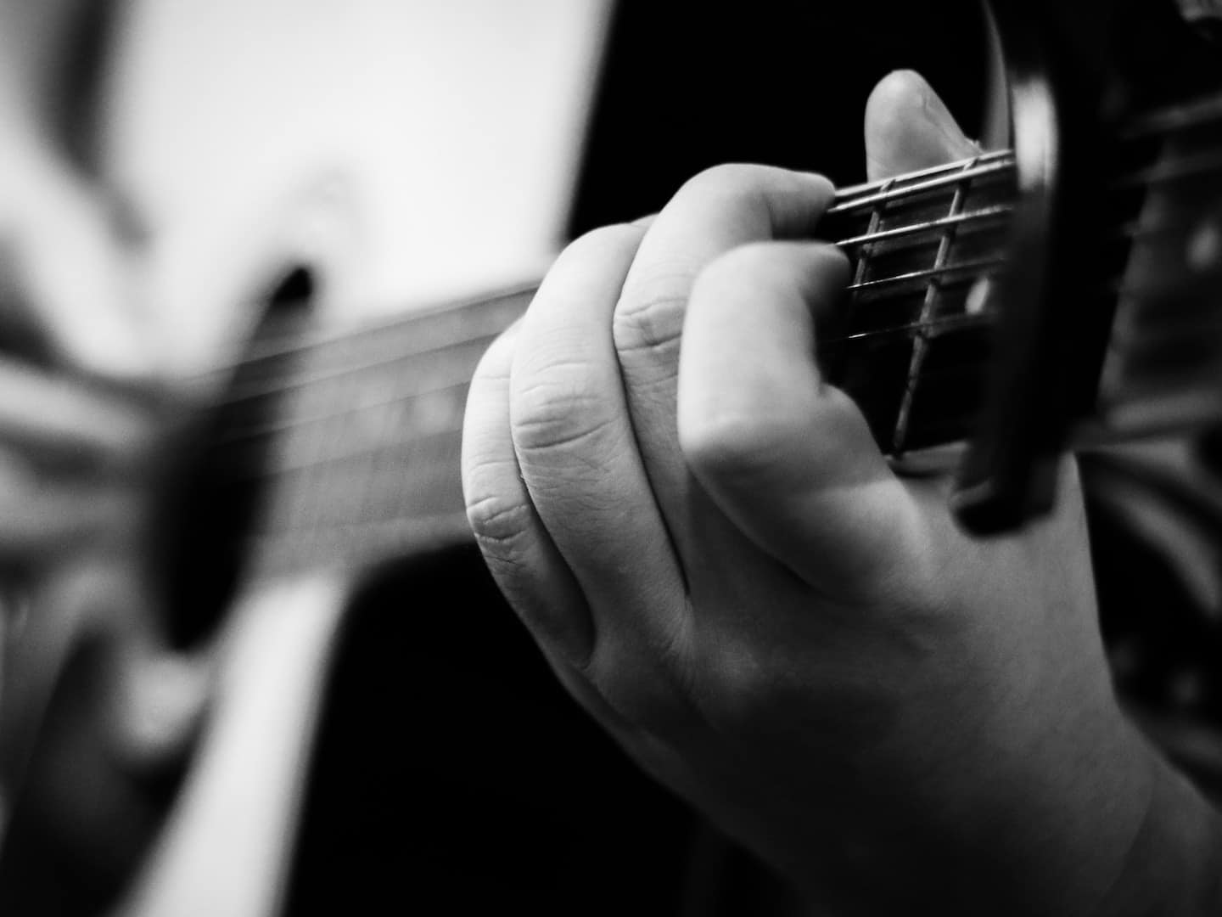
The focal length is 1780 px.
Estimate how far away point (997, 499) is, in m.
0.482
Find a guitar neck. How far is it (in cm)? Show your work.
Location: (887, 353)
Endpoints: (210, 458), (1213, 263)
Span in pixels = √((1213 − 210)² + (458 − 263)²) = 1022 px
Physical span ≈ 32.0 cm
Depth = focal length × physical span / span in pixels = 1780 × 32.0 / 1022 = 55.7 cm
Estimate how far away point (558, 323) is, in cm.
58.0
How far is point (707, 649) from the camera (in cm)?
61.5
